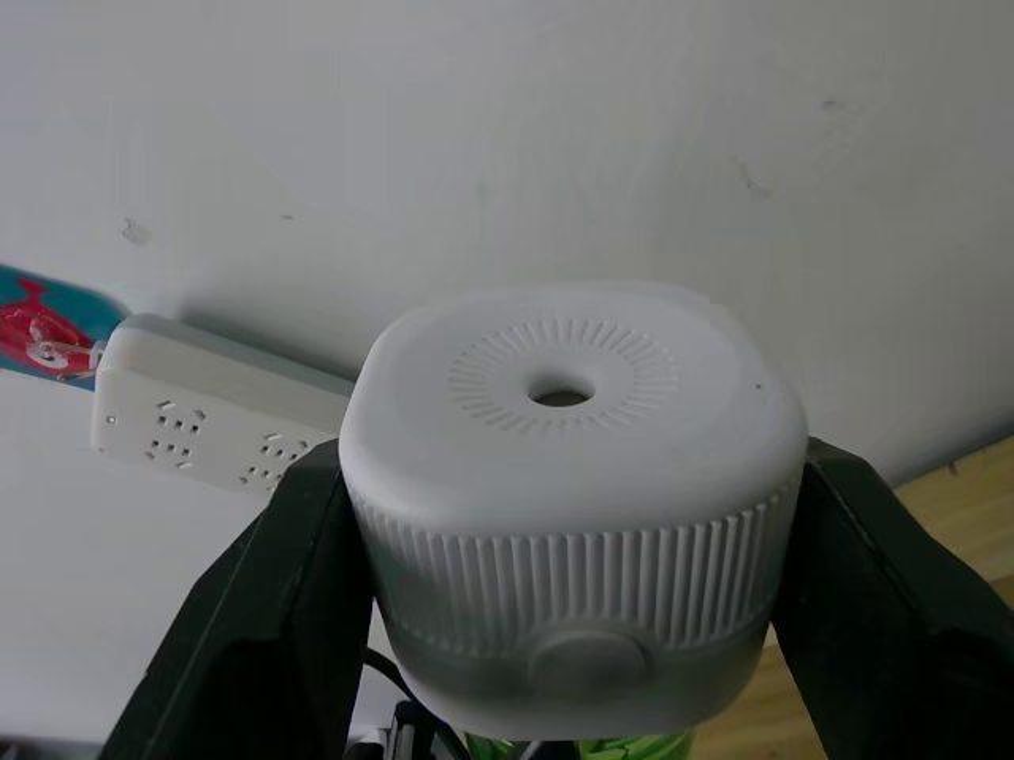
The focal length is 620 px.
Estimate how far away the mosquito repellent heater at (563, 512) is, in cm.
7.1
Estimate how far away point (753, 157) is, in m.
0.20
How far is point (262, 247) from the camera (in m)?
0.23
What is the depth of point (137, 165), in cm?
20.9
